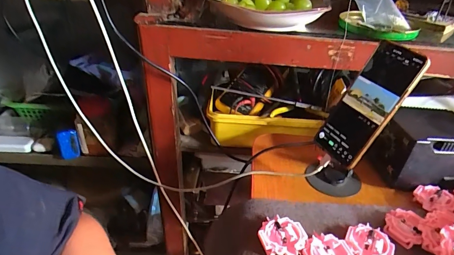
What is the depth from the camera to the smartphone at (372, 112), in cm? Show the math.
Edges: (411, 49), (332, 158)
Physical size parallel to the image plane: about 17.7 cm
Apparent size = sqrt((411 - 332)^2 + (158 - 49)^2) = 135 px
Focal length: about 320 px
Depth = focal length * physical size / apparent size = 320 * 17.7 / 135 = 42.0 cm
